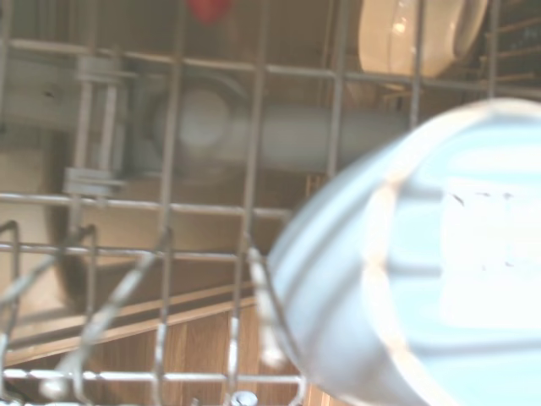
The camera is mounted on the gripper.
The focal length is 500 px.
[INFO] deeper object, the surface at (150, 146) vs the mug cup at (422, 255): The surface at (150, 146)
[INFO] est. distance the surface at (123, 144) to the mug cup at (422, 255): 5.2 in
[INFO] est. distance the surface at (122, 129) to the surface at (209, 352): 29.1 in
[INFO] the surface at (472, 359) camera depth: 4.1 in
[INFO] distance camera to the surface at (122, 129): 7.7 in
